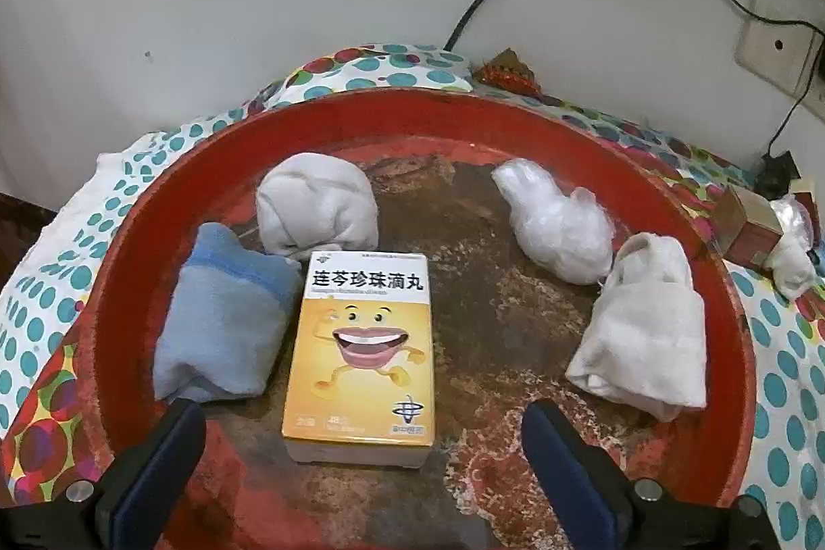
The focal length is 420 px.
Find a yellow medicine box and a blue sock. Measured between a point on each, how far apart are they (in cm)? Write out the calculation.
Yellow medicine box: at (362, 356), depth ≈ 15.0 cm
Blue sock: at (223, 329), depth ≈ 14.9 cm
Gap across the image ≈ 5.3 cm
Depth gap = 15.0 - 14.9 = 0.1 cm
Distance = √(gap across the image² + depth gap²) = √(5.3² + 0.1²) = 5.3 cm
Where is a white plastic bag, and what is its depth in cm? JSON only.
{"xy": [558, 224], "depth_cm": 19.2}
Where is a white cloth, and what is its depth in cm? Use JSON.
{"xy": [646, 329], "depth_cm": 14.4}
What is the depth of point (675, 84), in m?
0.294
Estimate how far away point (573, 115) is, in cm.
33.9
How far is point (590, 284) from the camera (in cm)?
21.0
